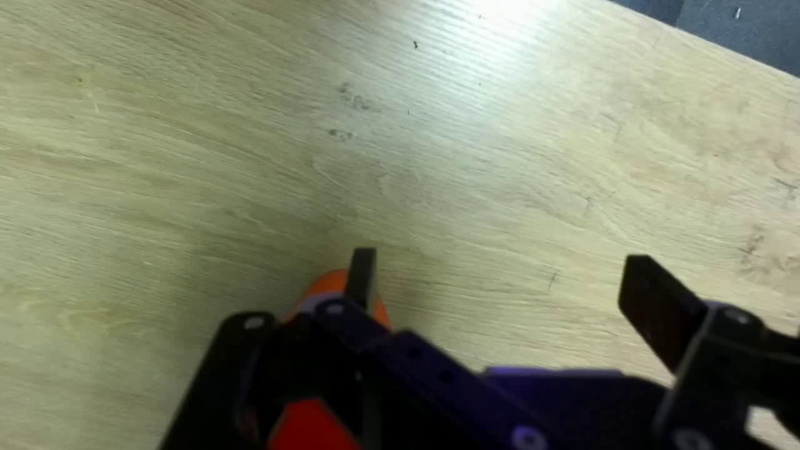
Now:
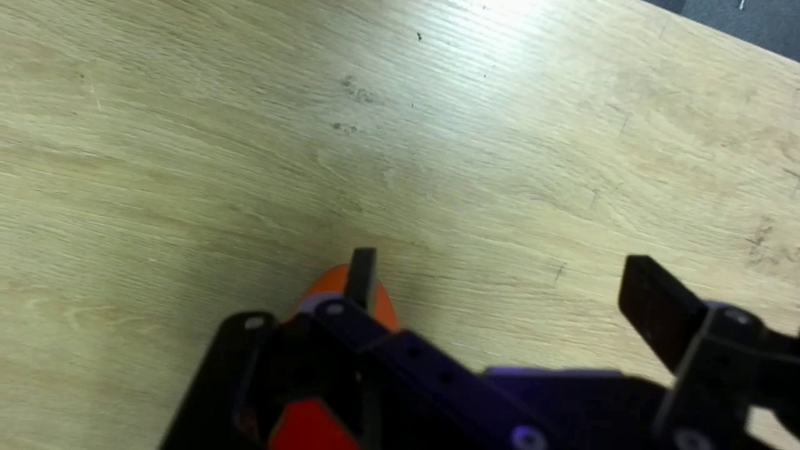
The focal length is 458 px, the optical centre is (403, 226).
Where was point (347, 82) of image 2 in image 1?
[344, 89]
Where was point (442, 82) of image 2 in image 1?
[437, 90]
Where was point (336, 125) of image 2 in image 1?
[332, 131]
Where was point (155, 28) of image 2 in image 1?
[153, 33]
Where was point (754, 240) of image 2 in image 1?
[745, 249]
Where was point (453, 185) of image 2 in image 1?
[448, 192]
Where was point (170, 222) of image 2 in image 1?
[166, 226]
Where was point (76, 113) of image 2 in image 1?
[73, 117]
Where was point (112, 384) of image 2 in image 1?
[106, 387]
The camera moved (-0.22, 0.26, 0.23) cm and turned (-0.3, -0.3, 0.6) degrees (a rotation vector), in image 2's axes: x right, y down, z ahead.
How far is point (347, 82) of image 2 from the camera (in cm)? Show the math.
Same point in image 1: (344, 89)
Lens distortion: small
Without the rotation = (344, 89) rotated by (0.3, 0.3, -0.6) degrees = (345, 87)
Parallax in y = 87 − 82 = 5 px, too small to triangulate
Estimated depth ≈ 32.0 cm
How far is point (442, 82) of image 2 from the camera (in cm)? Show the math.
Same point in image 1: (437, 90)
Lens distortion: small
Without the rotation = (437, 90) rotated by (0.3, 0.3, -0.6) degrees = (438, 87)
Parallax in y = 87 − 82 = 5 px, too small to triangulate
Estimated depth ≈ 32.5 cm
